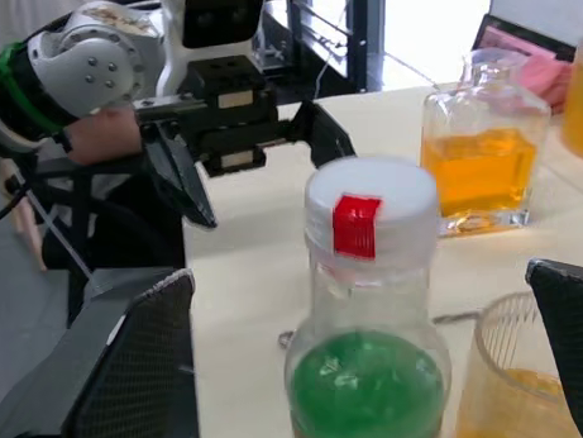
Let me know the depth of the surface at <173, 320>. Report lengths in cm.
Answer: About 9.3cm.
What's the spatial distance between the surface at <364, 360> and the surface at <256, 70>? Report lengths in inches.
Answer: I'd say 7.5in.
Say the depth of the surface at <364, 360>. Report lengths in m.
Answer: It's 0.158m away.
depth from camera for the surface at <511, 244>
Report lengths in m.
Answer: It's about 0.428m away.
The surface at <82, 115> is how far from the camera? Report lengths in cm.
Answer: Close to 35.2cm.
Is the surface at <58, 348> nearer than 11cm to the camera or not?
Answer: Yes
